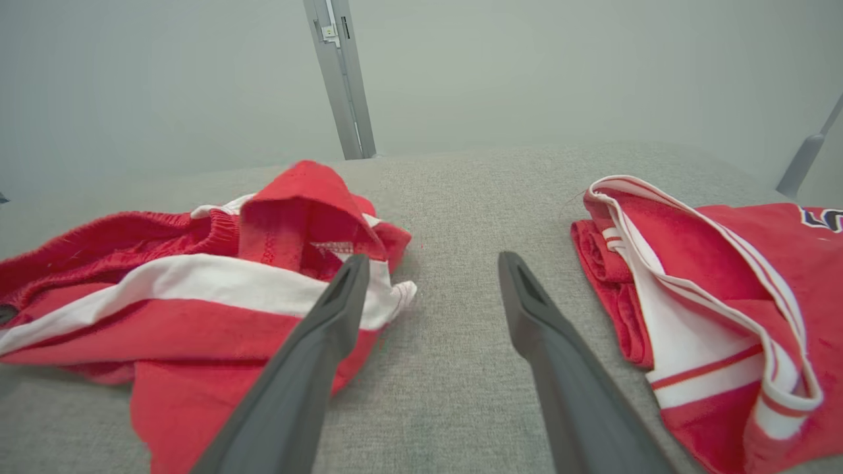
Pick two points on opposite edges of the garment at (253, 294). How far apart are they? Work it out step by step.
Real size ≈ 20.2 cm
Edges: (80, 373), (399, 229)
Size in pixels = √((399 − 80)² + (373 − 229)²) = 350 px
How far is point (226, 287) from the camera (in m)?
0.146
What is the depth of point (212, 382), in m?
0.139
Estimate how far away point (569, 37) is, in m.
0.573
